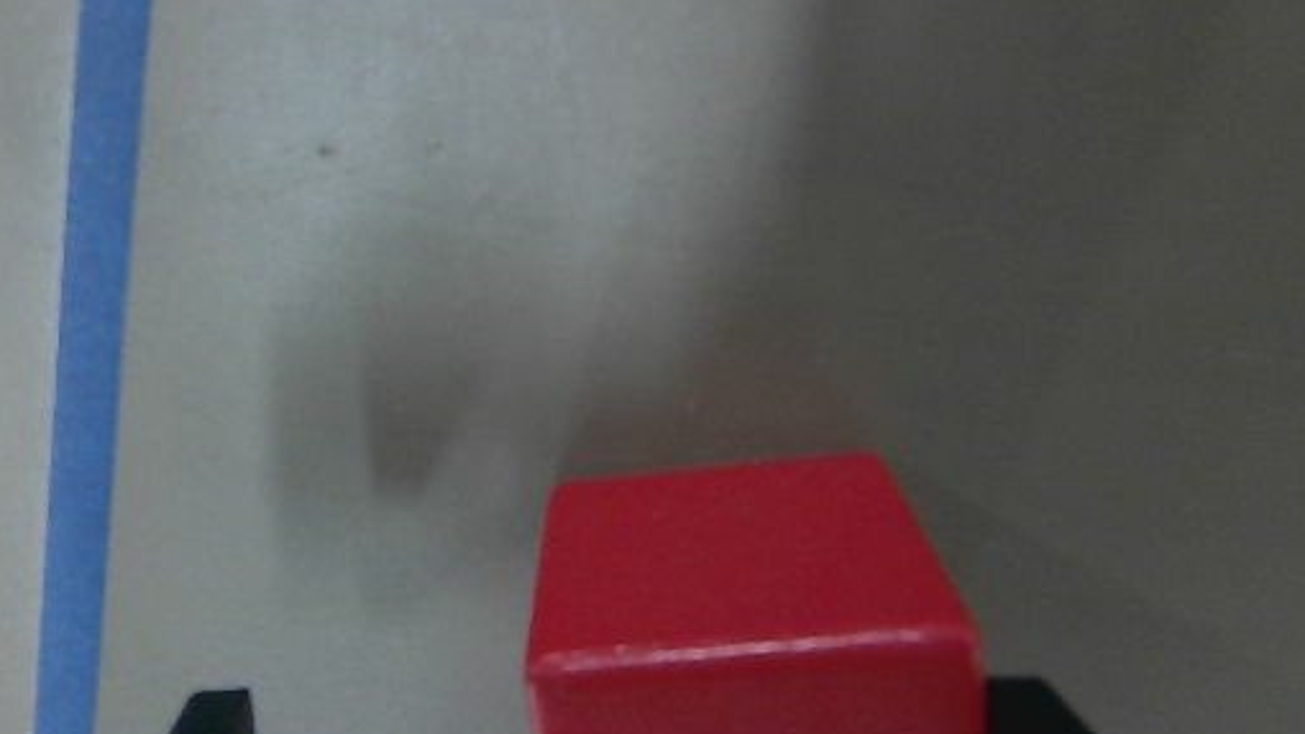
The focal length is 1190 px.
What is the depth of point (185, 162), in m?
0.17
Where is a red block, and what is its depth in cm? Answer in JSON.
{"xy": [756, 650], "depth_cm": 12.7}
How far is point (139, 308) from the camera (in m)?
0.18
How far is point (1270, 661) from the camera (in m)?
0.18
